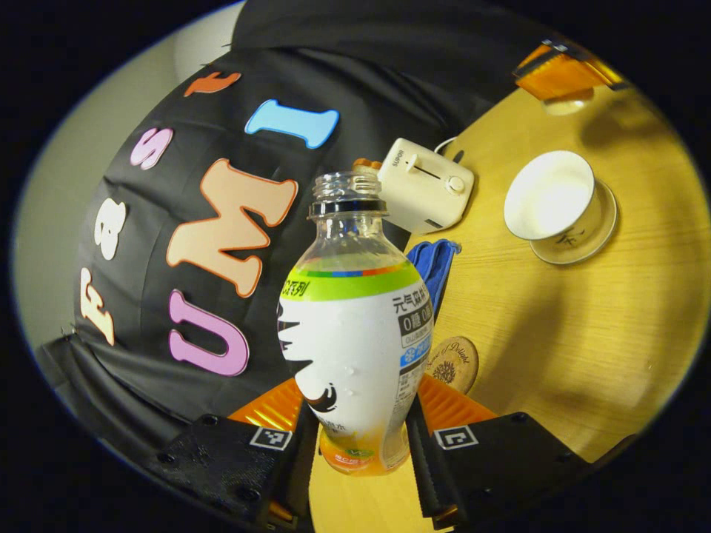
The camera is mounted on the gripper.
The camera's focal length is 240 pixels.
### So how far is the towel at pixel [435, 263] from point [336, 165]?
roughly 21.9 in

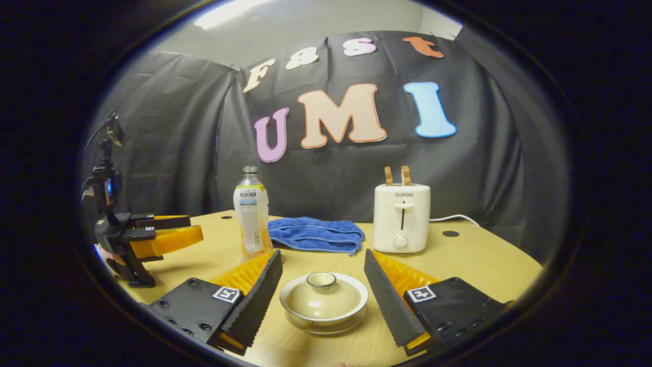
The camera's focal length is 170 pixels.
### So how far is point [409, 225] from the lid at pixel [323, 294]?
roughly 10.8 in

